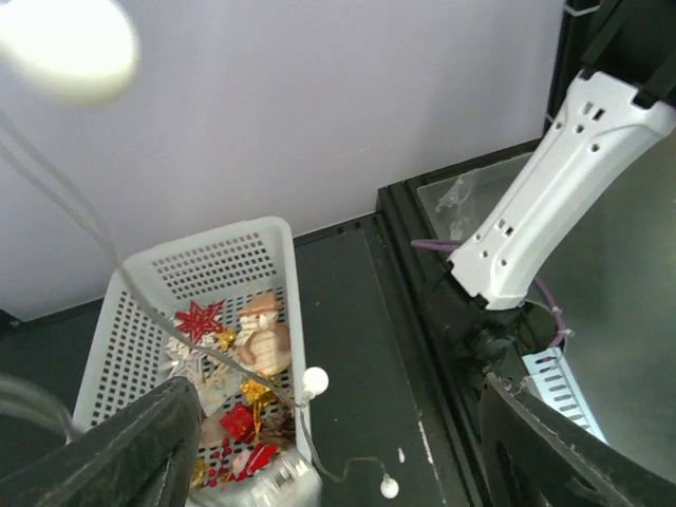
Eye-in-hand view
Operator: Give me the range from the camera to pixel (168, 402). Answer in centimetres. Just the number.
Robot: 7.9
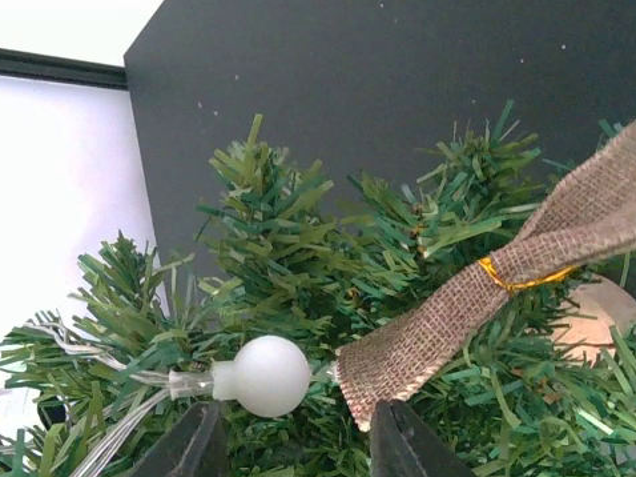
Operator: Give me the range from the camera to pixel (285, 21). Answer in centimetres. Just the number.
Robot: 54.4
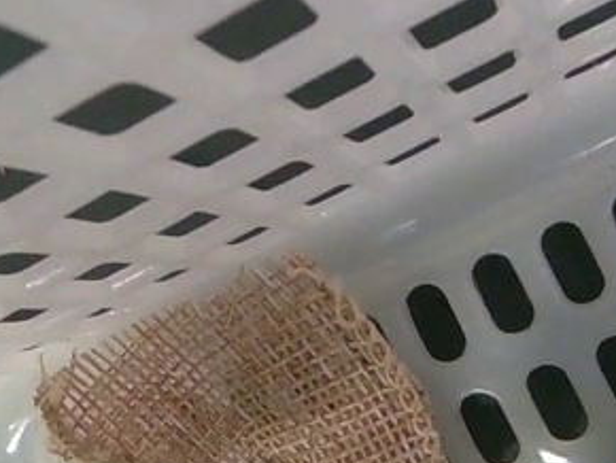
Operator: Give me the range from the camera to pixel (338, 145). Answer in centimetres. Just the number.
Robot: 7.7
